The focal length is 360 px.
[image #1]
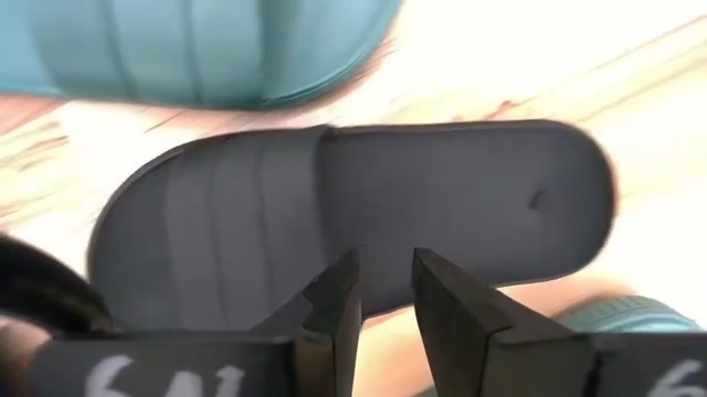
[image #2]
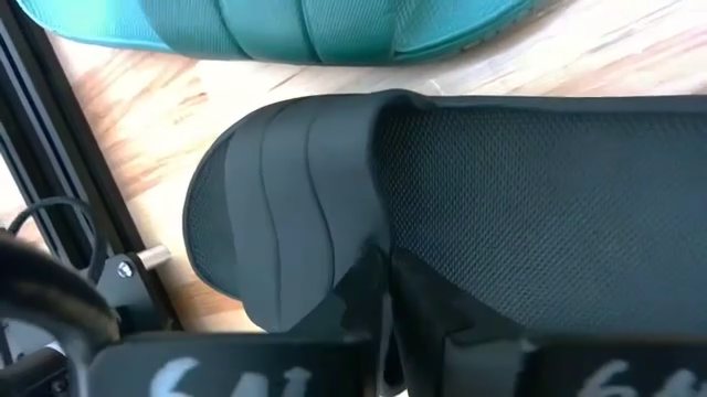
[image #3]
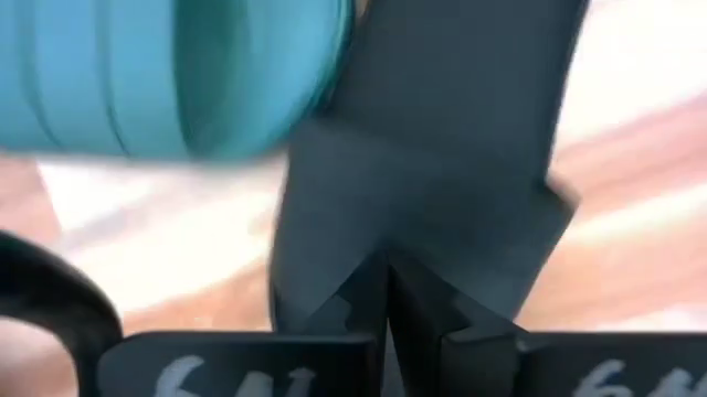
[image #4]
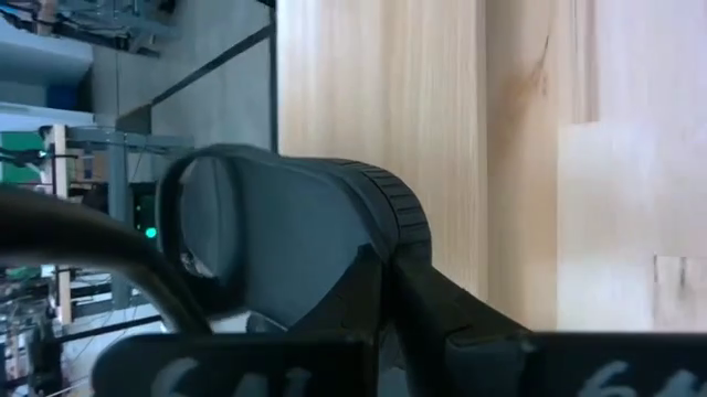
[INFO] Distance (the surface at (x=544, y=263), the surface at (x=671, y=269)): 57 millimeters.
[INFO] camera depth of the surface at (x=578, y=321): 199 millimeters.
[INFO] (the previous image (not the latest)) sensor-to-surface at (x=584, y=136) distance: 151 millimeters.
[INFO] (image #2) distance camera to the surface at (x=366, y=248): 107 millimeters.
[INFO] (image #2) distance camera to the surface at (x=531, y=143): 113 millimeters.
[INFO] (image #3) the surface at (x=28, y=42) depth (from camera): 117 millimeters.
